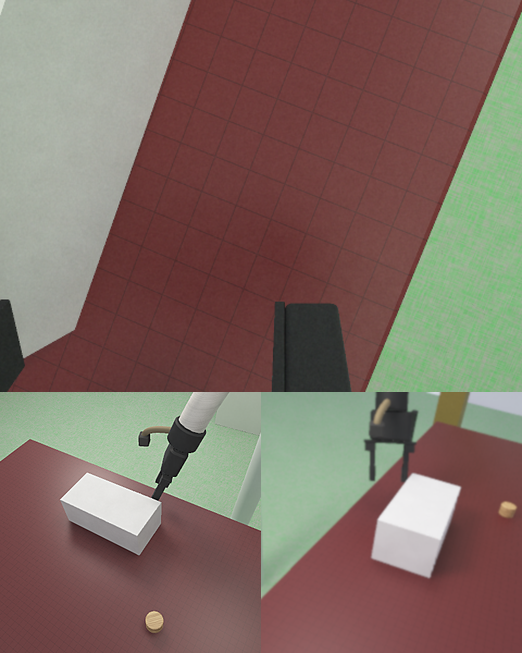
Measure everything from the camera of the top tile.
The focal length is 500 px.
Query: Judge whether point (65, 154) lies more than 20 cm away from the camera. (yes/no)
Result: no
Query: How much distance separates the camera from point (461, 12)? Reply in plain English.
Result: Roughly 16.3 cm.
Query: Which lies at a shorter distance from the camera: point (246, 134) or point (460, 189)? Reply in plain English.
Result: The closer one is point (246, 134).
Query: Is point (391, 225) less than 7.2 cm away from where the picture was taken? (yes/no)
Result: no
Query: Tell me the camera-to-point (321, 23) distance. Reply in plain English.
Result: 17.0 cm from the camera.
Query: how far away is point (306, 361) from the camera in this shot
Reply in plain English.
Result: Roughly 9.0 cm from the viewpoint.
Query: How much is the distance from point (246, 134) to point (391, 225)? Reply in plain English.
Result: Roughly 5.8 cm.
